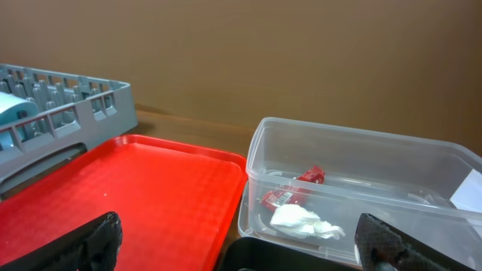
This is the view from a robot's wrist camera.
The remaining forward travel before the fingers are even with the white tissue at 295,221 is fifteen centimetres.
To line up with the white tissue at 295,221, the gripper must shift right.
